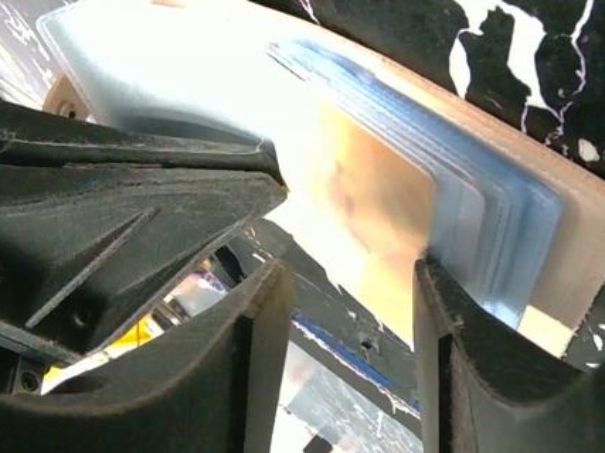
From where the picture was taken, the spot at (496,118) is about 0.110 m away.
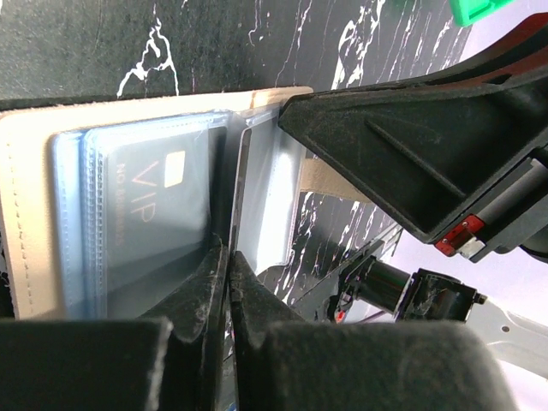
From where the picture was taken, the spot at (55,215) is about 0.089 m away.
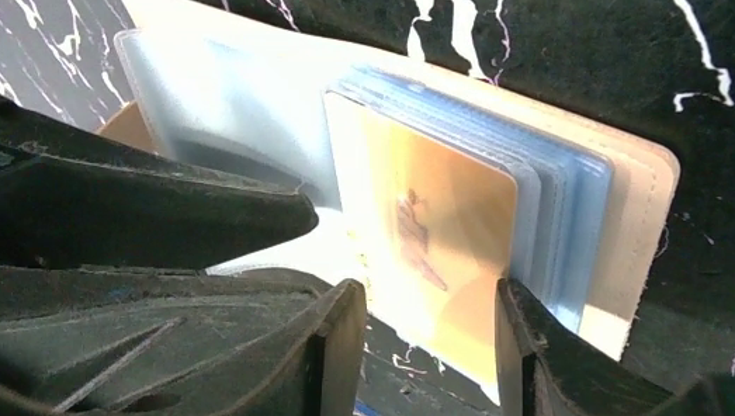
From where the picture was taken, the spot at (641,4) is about 0.095 m away.
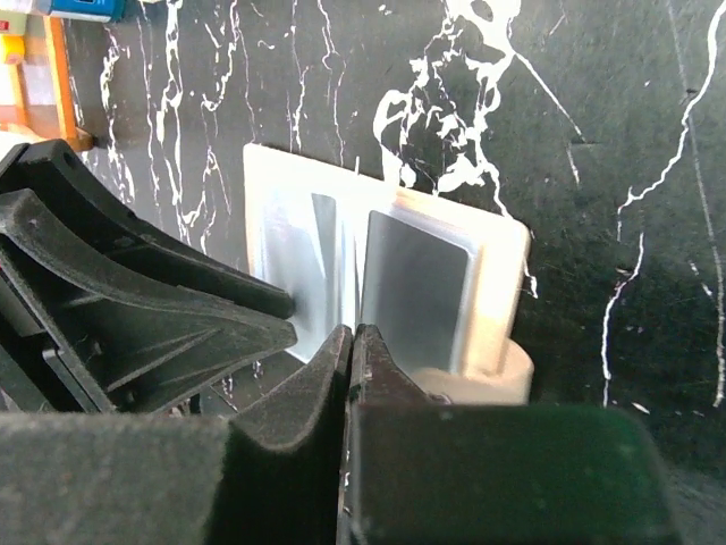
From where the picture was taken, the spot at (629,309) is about 0.133 m away.
